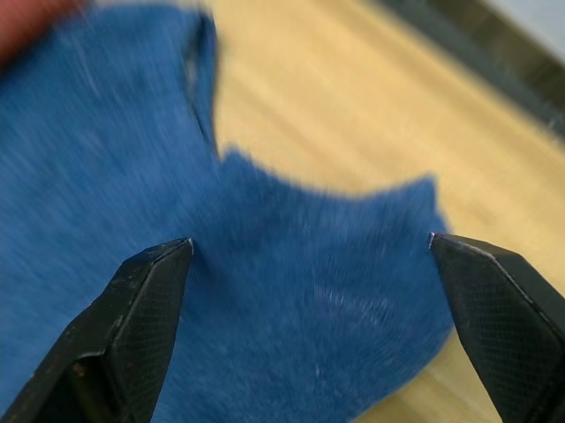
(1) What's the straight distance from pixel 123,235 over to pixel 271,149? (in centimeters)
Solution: 6.7cm
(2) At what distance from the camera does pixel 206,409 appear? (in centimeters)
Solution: 10.3cm
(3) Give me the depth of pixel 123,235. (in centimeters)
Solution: 11.4cm
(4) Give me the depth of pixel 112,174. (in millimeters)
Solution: 121mm
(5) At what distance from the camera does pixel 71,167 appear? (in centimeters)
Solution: 12.0cm
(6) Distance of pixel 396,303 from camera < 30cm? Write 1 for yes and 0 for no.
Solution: 1
